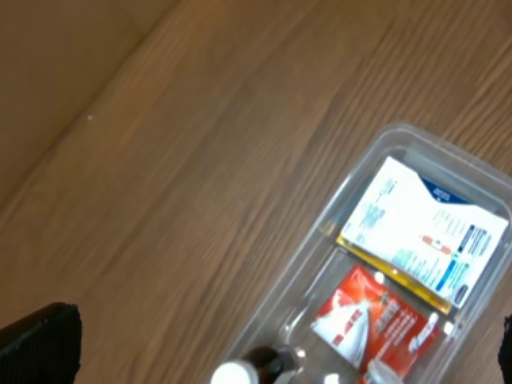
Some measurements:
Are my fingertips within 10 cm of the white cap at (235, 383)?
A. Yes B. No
B.
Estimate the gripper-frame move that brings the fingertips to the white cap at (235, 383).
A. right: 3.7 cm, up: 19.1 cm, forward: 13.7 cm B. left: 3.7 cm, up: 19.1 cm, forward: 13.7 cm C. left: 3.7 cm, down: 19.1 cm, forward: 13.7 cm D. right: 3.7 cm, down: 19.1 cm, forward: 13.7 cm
C.
